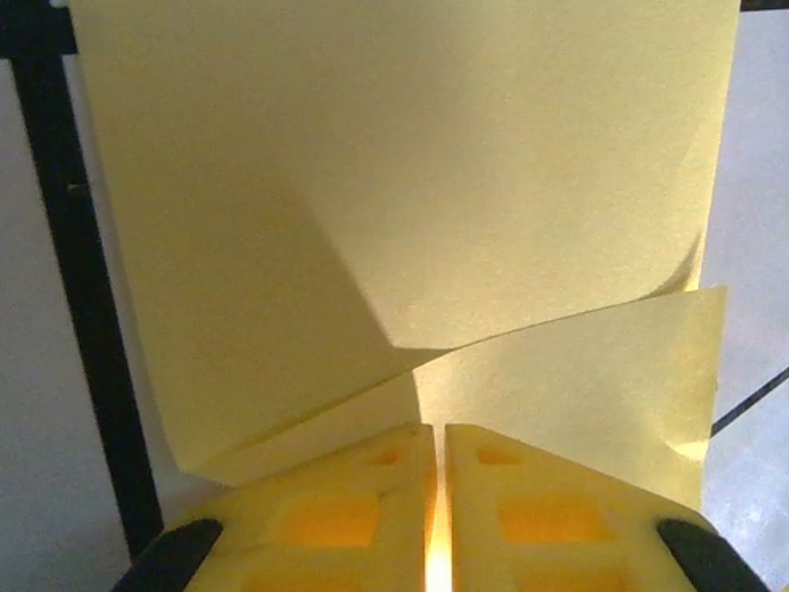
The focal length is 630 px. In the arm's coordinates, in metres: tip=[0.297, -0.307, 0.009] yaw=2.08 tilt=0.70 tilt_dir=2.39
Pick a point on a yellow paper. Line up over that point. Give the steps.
Yellow paper: at (408, 80)
Going straight down, the gripper lands at: (430, 449)
Error right in the picture ~ -0.004 m
Error up in the picture ~ 0.054 m
Picture right, in the arm's axes = (cos(yaw), sin(yaw)) = (cos(2.08), sin(2.08)) = (-0.487, 0.873)
Picture up, in the arm's axes = (-sin(yaw), cos(yaw)) = (-0.873, -0.487)
Move = error right * picture right + error up * picture up = -0.004 * (-0.487, 0.873) + 0.054 * (-0.873, -0.487) = (-0.045, -0.030) m
Goal = tip + move = (0.297, -0.307) + (-0.045, -0.030) = (0.252, -0.337) m
Distance to move = sqrt((-0.045)**2 + (-0.030)**2) = 0.054 m
Lined up to begin with (within 0.02 m)? 0.054 >= 0.02, so no
